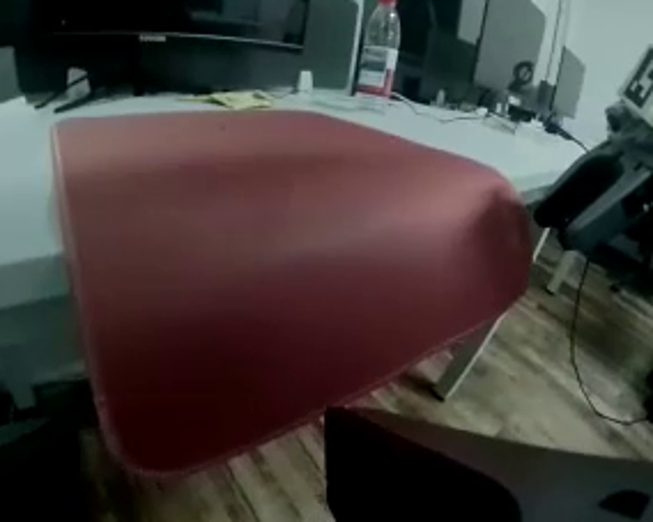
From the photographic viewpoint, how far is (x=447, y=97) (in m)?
1.25

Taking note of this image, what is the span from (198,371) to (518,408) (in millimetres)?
1328

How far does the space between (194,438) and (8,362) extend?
3.457ft

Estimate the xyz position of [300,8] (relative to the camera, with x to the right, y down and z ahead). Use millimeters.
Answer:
(-23, -492, 596)

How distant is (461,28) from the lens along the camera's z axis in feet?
5.48

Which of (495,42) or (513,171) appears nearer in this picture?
(513,171)

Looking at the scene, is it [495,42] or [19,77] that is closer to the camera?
[19,77]

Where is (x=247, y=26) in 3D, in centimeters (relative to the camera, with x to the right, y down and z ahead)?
(-12.0, -43.1, 55.1)

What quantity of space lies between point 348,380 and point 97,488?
81.4 centimetres

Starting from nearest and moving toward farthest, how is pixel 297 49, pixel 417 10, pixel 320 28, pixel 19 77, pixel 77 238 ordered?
pixel 77 238 → pixel 19 77 → pixel 297 49 → pixel 320 28 → pixel 417 10

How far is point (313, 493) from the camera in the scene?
78.2 cm

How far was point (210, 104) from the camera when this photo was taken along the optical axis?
0.53 m

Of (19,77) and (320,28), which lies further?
(320,28)

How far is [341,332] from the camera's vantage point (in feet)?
0.59

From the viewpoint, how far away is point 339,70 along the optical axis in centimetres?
89.6

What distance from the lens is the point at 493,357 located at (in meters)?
1.35

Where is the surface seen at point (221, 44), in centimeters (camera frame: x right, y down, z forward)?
(-16.7, -39.4, 54.4)

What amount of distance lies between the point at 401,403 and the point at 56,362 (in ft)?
3.55

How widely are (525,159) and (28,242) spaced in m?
0.63

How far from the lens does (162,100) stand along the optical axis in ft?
1.72

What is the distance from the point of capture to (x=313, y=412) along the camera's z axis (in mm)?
167

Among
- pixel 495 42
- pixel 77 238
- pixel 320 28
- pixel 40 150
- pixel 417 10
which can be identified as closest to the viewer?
pixel 77 238

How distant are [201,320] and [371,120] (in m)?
0.55
